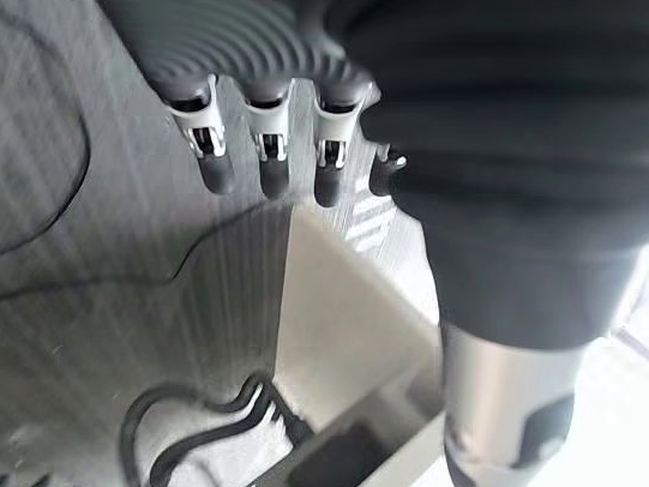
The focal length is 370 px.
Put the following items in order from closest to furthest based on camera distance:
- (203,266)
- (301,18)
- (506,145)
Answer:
1. (506,145)
2. (301,18)
3. (203,266)

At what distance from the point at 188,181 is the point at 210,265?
0.256 m

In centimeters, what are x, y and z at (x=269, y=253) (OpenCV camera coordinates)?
(-15.9, 3.1, 108.4)

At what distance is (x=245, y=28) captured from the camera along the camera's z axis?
10.7cm

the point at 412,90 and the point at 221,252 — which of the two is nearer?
the point at 412,90

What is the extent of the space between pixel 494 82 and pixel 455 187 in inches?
0.66

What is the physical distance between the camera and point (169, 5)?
3.98 inches

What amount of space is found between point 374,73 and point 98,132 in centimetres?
72.1

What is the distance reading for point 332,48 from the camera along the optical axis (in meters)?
0.108

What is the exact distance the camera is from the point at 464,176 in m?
0.065

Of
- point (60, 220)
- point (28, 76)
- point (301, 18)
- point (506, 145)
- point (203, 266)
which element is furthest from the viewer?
point (203, 266)

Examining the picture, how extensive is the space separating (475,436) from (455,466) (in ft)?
0.082

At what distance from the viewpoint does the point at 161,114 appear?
70.2 centimetres

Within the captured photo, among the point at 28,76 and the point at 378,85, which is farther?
the point at 28,76

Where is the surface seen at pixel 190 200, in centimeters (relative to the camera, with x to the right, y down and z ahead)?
(-29.1, -9.0, 83.1)

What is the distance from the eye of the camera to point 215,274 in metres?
1.005

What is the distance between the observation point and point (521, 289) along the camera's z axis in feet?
0.211

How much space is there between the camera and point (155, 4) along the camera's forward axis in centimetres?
8.0

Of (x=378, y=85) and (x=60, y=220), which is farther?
(x=60, y=220)

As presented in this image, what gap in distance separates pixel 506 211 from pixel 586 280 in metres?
0.017

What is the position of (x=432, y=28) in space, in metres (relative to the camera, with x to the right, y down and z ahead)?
(0.016, -0.031, 0.057)

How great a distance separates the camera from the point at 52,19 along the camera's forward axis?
54.7 cm

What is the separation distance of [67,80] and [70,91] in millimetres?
16
